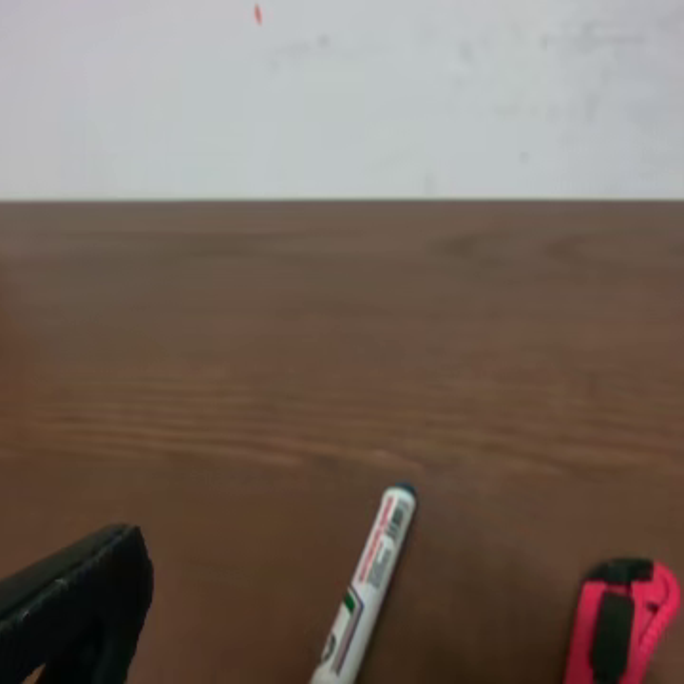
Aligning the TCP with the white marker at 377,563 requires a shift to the left.
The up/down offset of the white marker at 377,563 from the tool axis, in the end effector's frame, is 12.2cm down.
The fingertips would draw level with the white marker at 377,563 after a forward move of 11.8cm.
